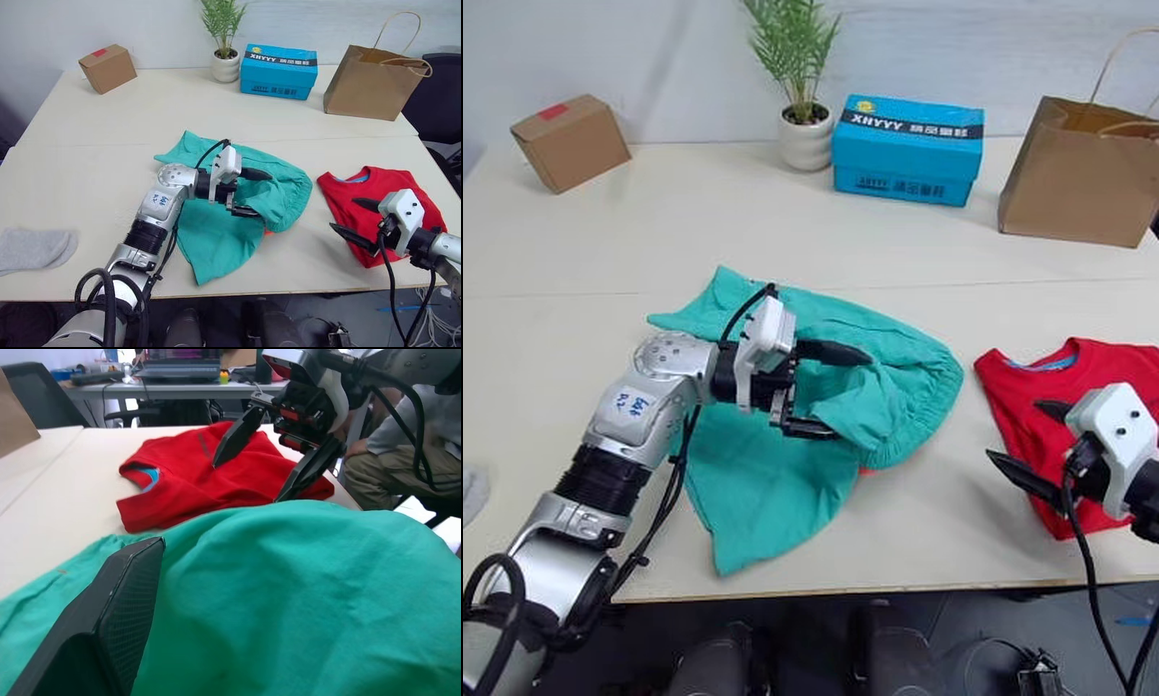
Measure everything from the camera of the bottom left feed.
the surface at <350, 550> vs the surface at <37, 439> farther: The surface at <37, 439>.
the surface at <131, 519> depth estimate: 29 cm.
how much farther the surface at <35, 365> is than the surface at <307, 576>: 79 cm.
